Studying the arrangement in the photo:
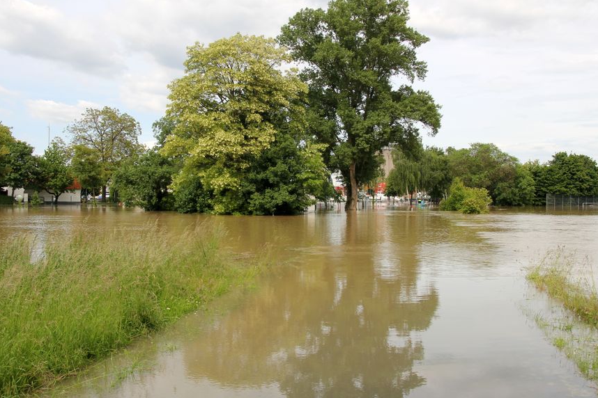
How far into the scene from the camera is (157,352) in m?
6.27

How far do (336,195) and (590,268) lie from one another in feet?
153

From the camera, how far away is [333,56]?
125 feet

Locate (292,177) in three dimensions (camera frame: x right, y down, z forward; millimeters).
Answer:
(-522, -1669, 36957)

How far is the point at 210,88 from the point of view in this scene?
35.0 meters

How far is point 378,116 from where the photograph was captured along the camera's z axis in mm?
38136

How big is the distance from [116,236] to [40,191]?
2519 inches

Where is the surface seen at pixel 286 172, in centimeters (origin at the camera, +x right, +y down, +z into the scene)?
(-94, -207, 3629)

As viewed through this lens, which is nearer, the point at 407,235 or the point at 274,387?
the point at 274,387

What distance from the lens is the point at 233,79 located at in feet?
114

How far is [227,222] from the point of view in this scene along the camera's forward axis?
29.8 m

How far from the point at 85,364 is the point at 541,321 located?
683cm

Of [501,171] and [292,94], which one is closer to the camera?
[292,94]

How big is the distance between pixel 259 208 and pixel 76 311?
30.7m

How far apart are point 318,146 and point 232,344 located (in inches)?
1234

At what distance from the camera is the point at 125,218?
32504mm

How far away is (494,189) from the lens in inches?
2745

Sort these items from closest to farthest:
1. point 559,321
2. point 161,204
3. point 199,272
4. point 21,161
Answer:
point 559,321
point 199,272
point 161,204
point 21,161

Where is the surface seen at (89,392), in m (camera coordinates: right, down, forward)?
(-2.22, 2.06, 4.99)

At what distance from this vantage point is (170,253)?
933 centimetres

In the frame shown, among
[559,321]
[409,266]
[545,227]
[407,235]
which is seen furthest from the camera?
[545,227]

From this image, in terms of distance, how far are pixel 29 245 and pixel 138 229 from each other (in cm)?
1228

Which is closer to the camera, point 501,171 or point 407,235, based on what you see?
point 407,235
